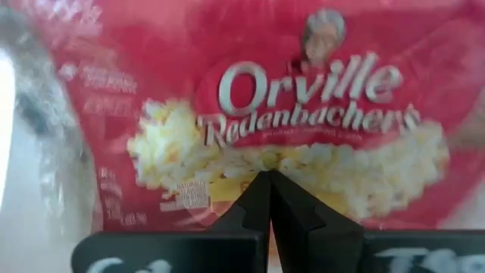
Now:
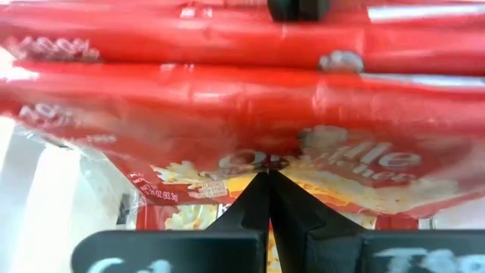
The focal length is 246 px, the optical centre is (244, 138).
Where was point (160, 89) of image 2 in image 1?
out of view
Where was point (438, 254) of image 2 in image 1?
on the gripper
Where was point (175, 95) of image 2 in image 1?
out of view
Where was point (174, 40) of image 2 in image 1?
out of view
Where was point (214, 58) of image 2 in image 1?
out of view
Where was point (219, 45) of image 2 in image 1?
out of view
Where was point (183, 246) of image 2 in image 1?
on the gripper
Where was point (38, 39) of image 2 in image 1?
out of view
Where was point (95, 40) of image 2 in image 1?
out of view
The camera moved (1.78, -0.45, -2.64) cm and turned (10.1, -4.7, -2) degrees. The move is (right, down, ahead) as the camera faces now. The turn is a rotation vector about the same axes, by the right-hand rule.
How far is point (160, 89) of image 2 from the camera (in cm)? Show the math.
Same point in image 1: out of view, so can't triangulate
Estimated depth ≈ 6.4 cm
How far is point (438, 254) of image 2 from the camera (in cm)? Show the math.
Same point in image 1: it moves with the camera, so can't triangulate
Estimated depth ≈ 3.5 cm
